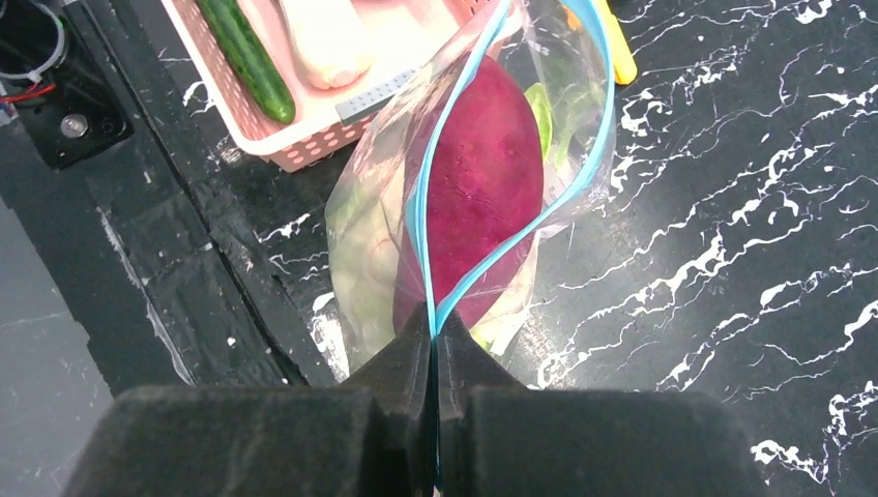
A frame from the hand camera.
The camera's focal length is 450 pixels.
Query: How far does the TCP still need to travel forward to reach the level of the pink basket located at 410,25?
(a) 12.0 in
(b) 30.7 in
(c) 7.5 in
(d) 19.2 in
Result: (a) 12.0 in
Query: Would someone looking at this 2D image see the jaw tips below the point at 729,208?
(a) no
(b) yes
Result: (b) yes
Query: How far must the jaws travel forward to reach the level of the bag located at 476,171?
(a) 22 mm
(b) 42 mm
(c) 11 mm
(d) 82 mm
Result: (a) 22 mm
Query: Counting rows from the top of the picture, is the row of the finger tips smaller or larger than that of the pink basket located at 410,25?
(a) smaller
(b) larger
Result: (b) larger
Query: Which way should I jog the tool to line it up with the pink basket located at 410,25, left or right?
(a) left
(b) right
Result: (a) left
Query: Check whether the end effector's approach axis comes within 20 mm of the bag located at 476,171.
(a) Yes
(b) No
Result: (b) No
